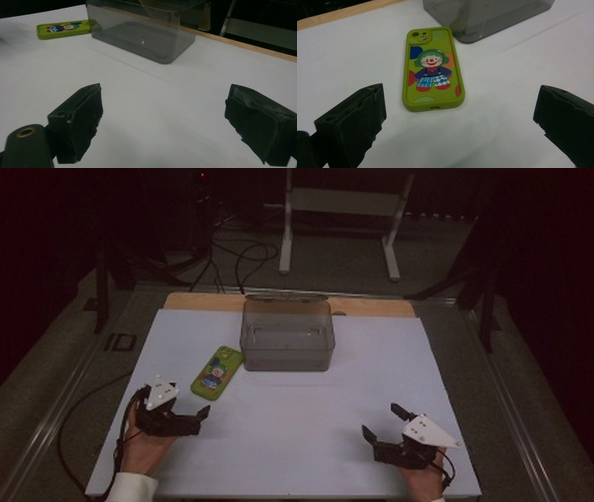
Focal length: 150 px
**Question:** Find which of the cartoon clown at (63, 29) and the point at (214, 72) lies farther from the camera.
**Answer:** The cartoon clown at (63, 29)

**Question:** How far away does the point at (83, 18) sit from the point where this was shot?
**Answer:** Approx. 49.0cm

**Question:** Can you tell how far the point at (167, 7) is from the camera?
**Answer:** Approx. 40.5cm

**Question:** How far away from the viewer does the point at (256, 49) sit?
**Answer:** Approx. 37.8cm

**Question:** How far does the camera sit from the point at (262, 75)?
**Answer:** Approx. 29.1cm

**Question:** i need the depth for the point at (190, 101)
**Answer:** Approx. 22.5cm

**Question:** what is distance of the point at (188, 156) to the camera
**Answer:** Approx. 16.1cm

